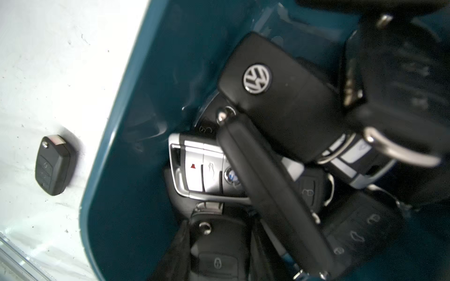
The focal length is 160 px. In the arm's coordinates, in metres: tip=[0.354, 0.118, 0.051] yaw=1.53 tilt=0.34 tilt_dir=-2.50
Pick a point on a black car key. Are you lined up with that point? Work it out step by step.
Black car key: at (55, 161)
Spot straight below the gripper: (219, 230)
Gap right in the picture: about -0.173 m
Gap up in the picture: about 0.017 m
Picture right, in the arm's axes = (cos(yaw), sin(yaw)) = (cos(1.53), sin(1.53)) = (0.041, 0.999)
Picture up, in the arm's axes = (-sin(yaw), cos(yaw)) = (-0.999, 0.041)
Move = gap right * picture right + gap up * picture up = -0.173 * (0.041, 0.999) + 0.017 * (-0.999, 0.041) = (-0.024, -0.172) m
New position = tip + move = (0.354, 0.118) + (-0.024, -0.172) = (0.330, -0.054) m
Length of the move = sqrt((-0.024)^2 + (-0.172)^2) = 0.174 m
Lined up (within 0.02 m)? 0.174 >= 0.02, so no
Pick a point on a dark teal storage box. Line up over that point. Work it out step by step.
Dark teal storage box: at (125, 256)
Spot straight below the gripper: (219, 230)
Gap right in the picture: about -0.059 m
Gap up in the picture: about -0.020 m
Picture right, in the arm's axes = (cos(yaw), sin(yaw)) = (cos(1.53), sin(1.53)) = (0.041, 0.999)
Picture up, in the arm's axes = (-sin(yaw), cos(yaw)) = (-0.999, 0.041)
Move = gap right * picture right + gap up * picture up = -0.059 * (0.041, 0.999) + (-0.020) * (-0.999, 0.041) = (0.018, -0.060) m
New position = tip + move = (0.354, 0.118) + (0.018, -0.060) = (0.372, 0.058) m
Length of the move = sqrt(0.018^2 + (-0.060)^2) = 0.063 m
Lined up before moving (within 0.02 m)? 0.063 >= 0.02, so no
